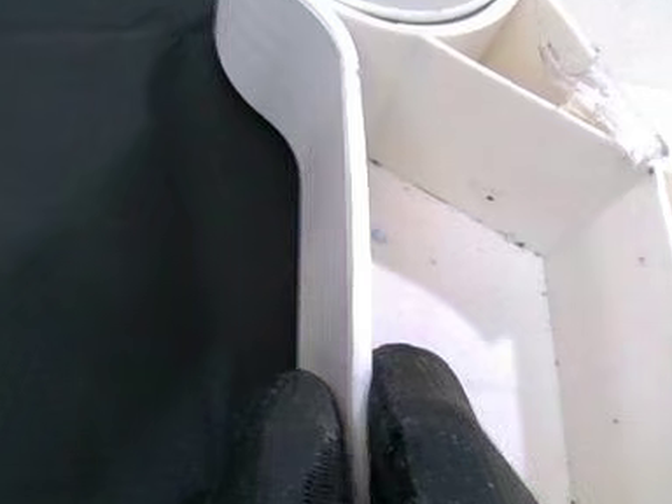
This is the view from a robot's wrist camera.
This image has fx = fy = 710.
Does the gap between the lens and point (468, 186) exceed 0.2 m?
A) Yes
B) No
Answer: B
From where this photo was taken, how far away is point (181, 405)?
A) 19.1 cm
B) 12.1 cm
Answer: B
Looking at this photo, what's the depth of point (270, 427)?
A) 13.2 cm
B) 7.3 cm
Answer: B
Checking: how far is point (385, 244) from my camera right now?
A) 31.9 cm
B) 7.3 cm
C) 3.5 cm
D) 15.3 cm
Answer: D
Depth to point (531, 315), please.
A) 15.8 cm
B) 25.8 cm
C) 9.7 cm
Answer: A
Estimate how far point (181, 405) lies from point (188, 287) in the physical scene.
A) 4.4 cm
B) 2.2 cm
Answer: B
